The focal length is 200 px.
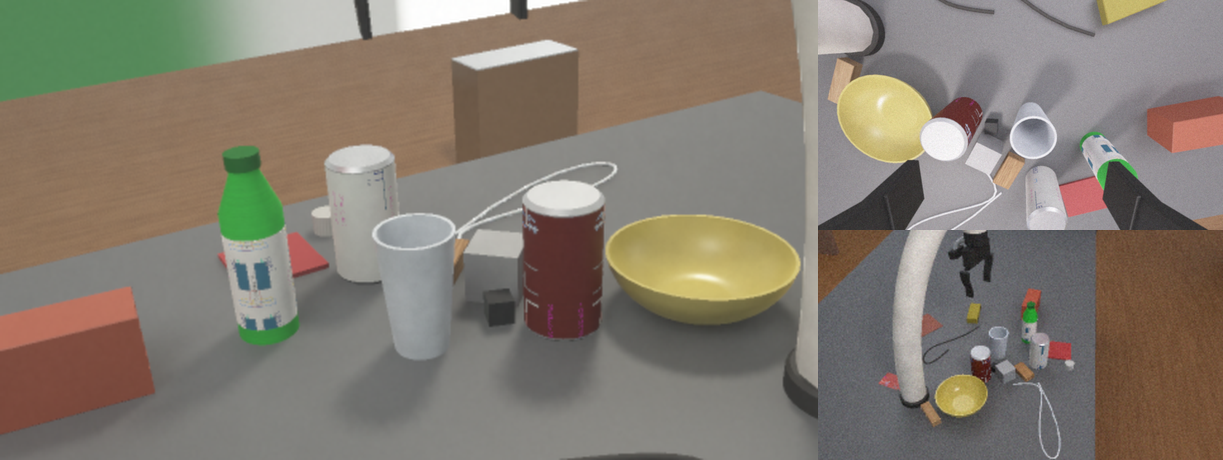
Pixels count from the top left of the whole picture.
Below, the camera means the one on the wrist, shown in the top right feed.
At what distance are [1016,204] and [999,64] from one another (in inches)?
12.28

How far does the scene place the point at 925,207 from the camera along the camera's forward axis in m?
0.467

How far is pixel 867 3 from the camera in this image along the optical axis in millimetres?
331

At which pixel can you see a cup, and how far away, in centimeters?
(1032, 132), 36.5 centimeters

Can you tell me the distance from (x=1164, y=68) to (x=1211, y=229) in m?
1.979

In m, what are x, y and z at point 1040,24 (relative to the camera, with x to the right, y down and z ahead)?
(0.033, -0.151, 0.340)

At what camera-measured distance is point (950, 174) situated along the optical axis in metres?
0.438

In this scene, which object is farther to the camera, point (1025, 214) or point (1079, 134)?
point (1025, 214)

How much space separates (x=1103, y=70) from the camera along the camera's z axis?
364 millimetres

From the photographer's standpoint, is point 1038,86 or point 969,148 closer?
point 1038,86

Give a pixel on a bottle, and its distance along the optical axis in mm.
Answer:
(1101,155), 326 mm

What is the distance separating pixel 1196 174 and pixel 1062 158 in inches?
11.53

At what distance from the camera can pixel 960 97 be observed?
376 mm

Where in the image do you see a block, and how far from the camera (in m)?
(991, 126), 0.376 m

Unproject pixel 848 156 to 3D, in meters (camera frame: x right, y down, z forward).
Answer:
(-0.358, 0.086, 0.424)

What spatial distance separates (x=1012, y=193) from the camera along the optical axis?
45.3 cm

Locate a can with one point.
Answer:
[952,129]

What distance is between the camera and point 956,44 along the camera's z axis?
351mm

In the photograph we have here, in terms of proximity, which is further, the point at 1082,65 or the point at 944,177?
the point at 944,177

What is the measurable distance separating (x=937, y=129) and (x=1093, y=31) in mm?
292

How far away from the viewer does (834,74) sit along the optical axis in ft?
1.141
